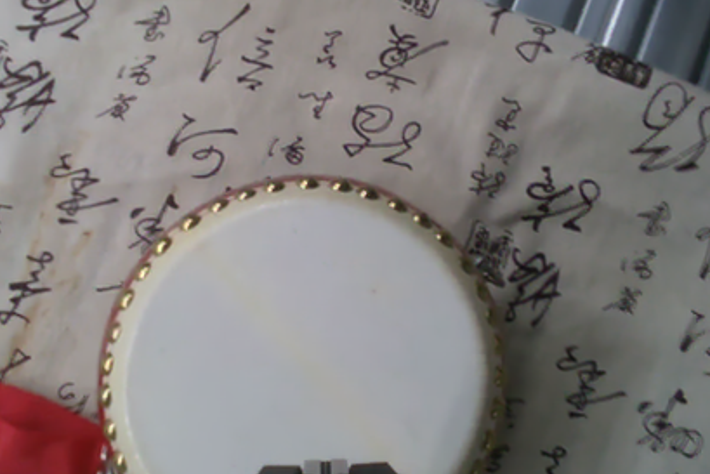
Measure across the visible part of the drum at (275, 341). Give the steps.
Actual size: about 15.5 cm
Endpoints: (101, 356), (493, 323)
Size in the image = sqrt((493 - 101)^2 + (356 - 323)^2) = 393 px
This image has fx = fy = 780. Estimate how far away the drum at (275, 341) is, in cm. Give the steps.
Distance from the camera = focal length * actual size / size in the image = 780 * 15.5 / 393 = 30.8 cm
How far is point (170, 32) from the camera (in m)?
0.430
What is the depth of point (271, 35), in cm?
42.9
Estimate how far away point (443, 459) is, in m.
0.301
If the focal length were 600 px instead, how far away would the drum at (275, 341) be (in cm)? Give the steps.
Distance from the camera = focal length * actual size / size in the image = 600 * 15.5 / 393 = 23.7 cm
